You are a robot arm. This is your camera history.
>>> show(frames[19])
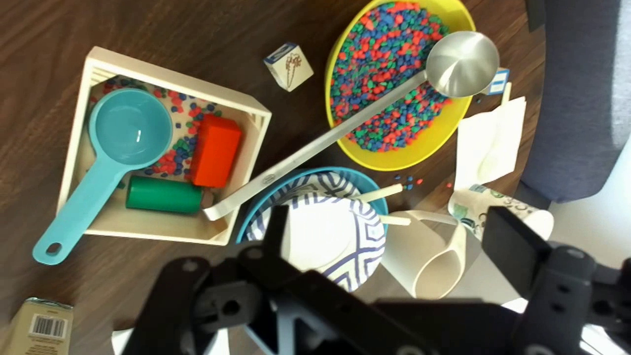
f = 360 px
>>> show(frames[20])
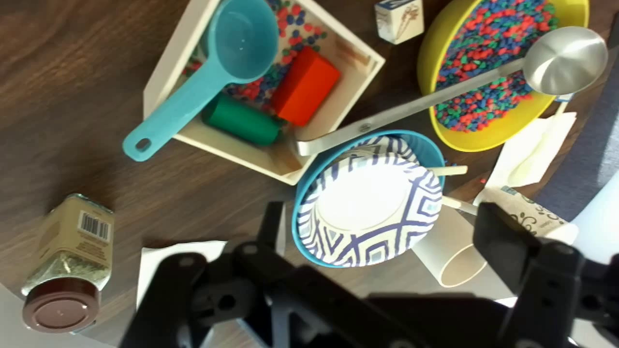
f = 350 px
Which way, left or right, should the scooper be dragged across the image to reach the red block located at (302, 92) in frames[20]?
left
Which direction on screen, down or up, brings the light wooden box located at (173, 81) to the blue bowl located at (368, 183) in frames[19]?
down
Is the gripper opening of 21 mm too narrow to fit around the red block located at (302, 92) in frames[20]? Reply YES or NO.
YES
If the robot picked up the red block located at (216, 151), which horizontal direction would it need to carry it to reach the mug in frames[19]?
right
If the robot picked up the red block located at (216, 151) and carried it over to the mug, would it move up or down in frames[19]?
down
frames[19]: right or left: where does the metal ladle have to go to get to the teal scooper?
left
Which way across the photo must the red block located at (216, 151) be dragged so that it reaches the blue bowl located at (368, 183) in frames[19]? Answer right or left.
right
